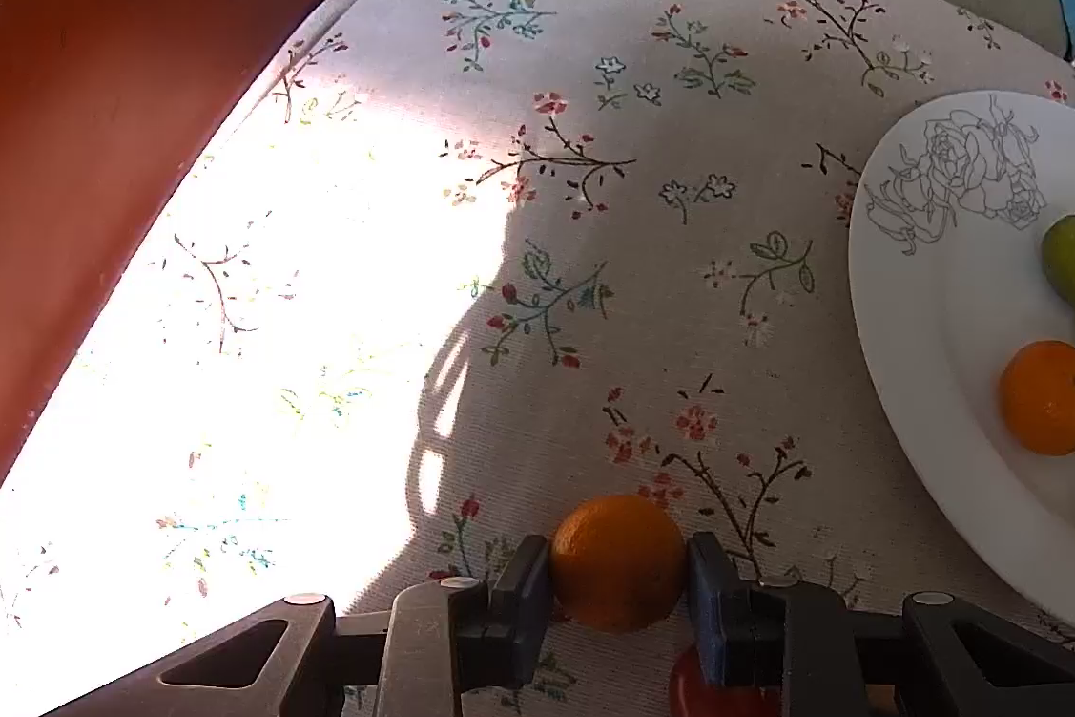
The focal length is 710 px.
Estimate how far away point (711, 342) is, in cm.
19.7
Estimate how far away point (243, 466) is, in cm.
17.3
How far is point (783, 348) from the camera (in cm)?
19.7
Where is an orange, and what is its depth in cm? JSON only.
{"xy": [620, 561], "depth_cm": 14.0}
